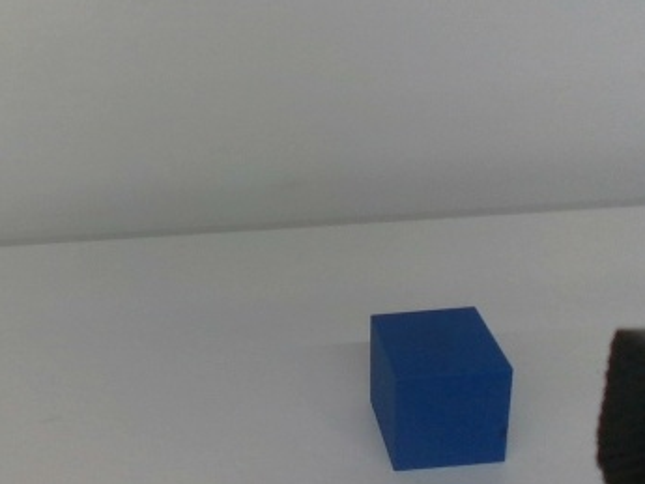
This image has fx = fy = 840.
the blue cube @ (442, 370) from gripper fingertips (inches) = 9.9
